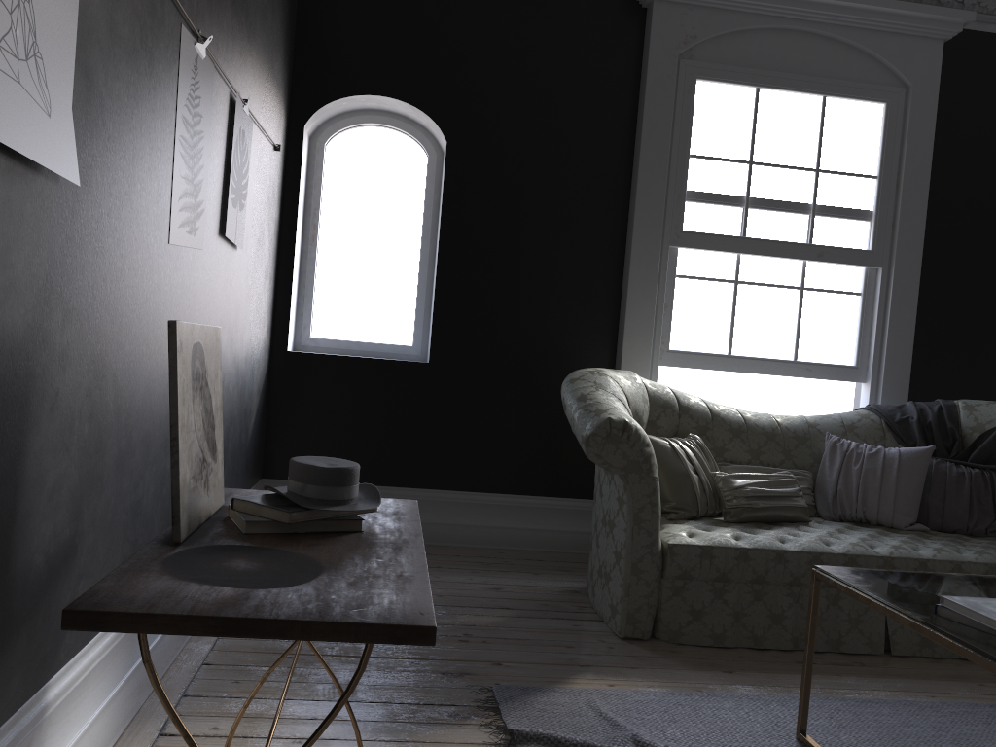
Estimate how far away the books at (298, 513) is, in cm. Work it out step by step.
Endpoints: (233, 497), (372, 511)
True size ≈ 32.8 cm
Size in the image = √((372 - 233)² + (511 - 497)²) = 140 px
Focal length ≈ 860 px
Depth = focal length · true size / size in the image = 860 · 32.8 / 140 = 201.5 cm
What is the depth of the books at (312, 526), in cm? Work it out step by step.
Endpoints: (231, 520), (362, 528)
True size ≈ 30.5 cm
Size in the image = √((362 - 231)² + (528 - 520)²) = 131 px
Depth = focal length · true size / size in the image = 860 · 30.5 / 131 = 200.2 cm
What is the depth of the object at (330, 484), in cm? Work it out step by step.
Endpoints: (266, 487), (380, 499)
True size ≈ 27.0 cm
Size in the image = √((380 - 266)² + (499 - 487)²) = 115 px
Depth = focal length · true size / size in the image = 860 · 27.0 / 115 = 201.9 cm
